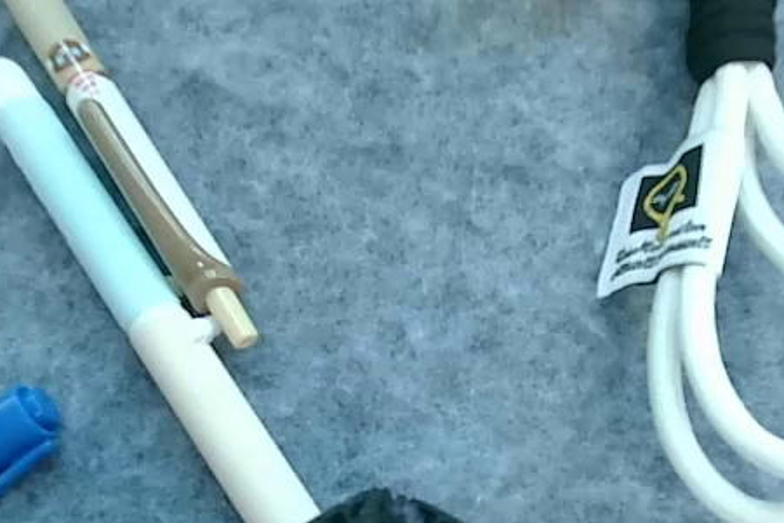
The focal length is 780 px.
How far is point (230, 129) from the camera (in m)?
0.164
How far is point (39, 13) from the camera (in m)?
0.161
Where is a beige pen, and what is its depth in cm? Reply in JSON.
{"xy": [131, 153], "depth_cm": 15.0}
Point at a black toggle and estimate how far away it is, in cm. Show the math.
Location: (732, 4)
Edges: (689, 15), (774, 15)
Apparent size = 774 − 689 = 85 px
True size ≈ 1.6 cm
Depth = focal length × true size / apparent size = 780 × 1.6 / 85 = 14.7 cm
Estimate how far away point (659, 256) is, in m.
0.136
